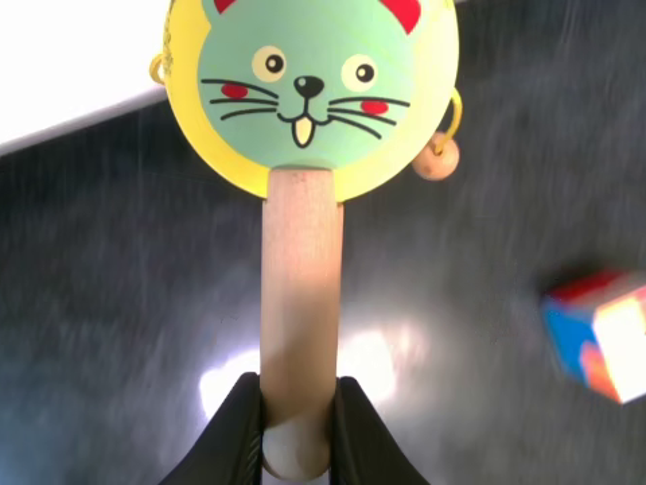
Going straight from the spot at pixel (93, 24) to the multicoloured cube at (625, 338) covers 31.4 cm.
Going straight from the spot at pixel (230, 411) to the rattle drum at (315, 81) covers 5.9 cm.
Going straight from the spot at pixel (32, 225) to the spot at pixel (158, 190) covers 8.0 cm.
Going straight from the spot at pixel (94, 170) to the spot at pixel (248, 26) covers 22.9 cm.
